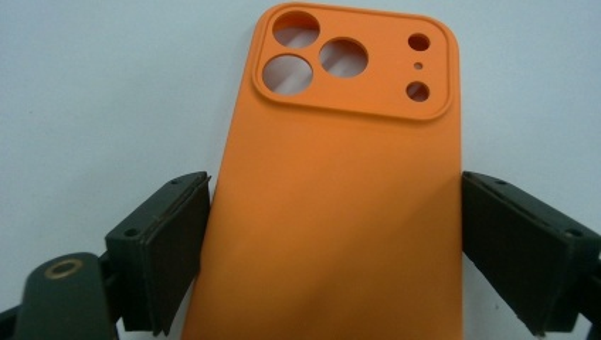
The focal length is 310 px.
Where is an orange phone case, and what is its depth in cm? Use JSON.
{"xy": [330, 257], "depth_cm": 8.0}
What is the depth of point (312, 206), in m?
0.08
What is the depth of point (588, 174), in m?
0.11
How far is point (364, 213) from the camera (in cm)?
8.3
